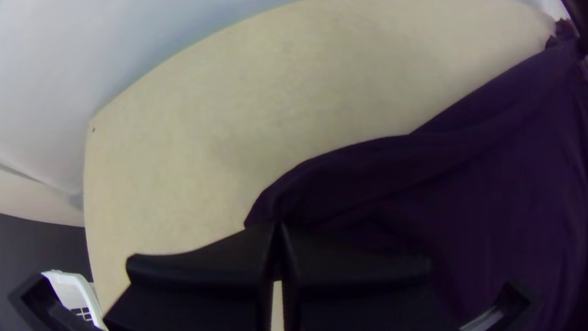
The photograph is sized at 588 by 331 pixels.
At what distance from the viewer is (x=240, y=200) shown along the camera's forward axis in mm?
155

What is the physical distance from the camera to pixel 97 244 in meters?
0.177

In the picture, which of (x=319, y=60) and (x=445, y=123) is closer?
(x=445, y=123)

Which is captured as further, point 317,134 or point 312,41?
point 312,41

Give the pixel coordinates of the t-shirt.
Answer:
[496,202]

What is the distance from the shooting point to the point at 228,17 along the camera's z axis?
0.207 meters

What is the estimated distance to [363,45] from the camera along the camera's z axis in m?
0.168

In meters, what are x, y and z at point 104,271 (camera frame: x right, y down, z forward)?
(-0.226, 0.129, 0.166)

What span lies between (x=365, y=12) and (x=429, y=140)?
14.6cm

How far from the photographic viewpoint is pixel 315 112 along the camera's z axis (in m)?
0.161

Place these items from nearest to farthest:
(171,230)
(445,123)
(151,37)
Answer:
(445,123) → (171,230) → (151,37)

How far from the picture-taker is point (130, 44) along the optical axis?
17.8 centimetres

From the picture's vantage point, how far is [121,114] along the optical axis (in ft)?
0.708

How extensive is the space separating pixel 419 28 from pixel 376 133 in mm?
134

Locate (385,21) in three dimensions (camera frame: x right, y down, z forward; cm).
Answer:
(9.4, -14.3, 17.1)

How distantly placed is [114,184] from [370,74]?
28.4 cm

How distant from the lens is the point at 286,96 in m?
0.169

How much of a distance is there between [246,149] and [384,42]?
6.09 inches
